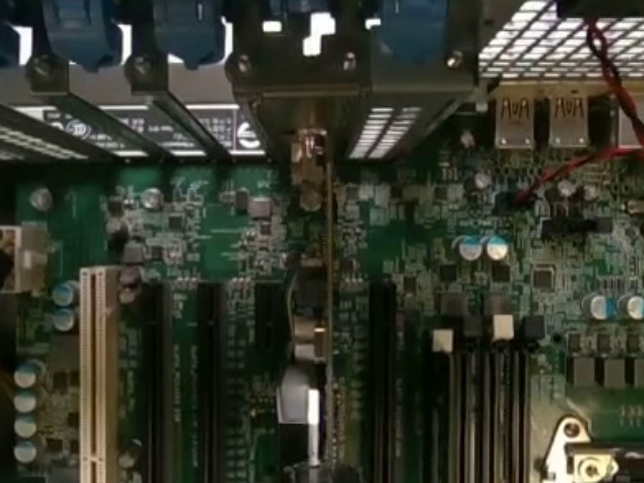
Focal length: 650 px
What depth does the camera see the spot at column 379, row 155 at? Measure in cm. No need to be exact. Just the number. 22
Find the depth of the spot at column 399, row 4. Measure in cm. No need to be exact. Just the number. 11
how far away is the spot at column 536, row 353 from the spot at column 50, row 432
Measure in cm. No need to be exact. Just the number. 18
